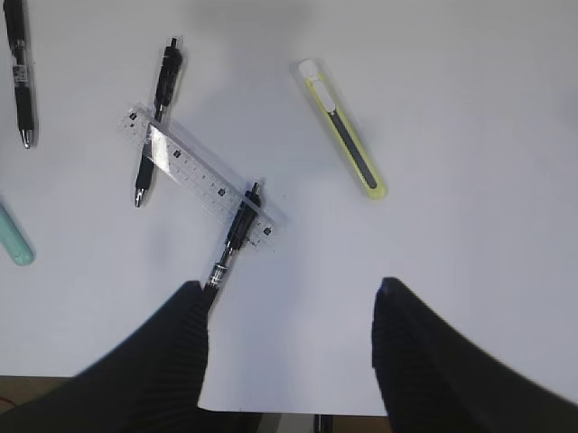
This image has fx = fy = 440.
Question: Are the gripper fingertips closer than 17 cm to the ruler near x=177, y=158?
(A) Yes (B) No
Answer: (B)

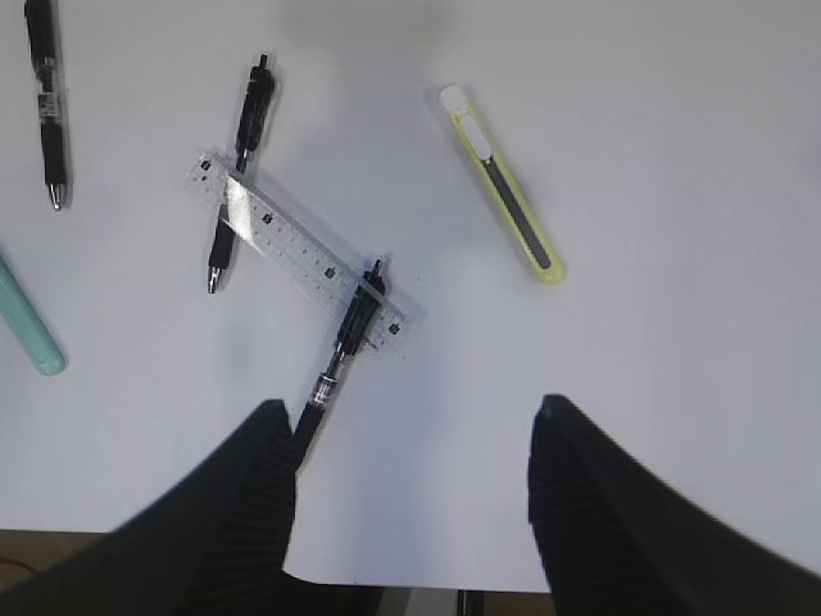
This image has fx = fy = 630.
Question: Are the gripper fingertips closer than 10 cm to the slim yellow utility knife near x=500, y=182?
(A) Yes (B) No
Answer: (B)

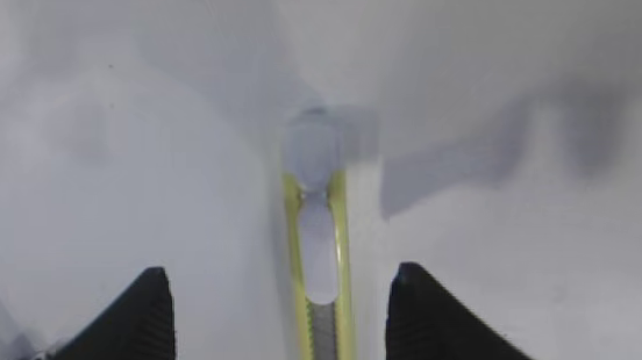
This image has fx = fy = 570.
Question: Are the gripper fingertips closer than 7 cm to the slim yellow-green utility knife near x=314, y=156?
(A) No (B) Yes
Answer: (B)

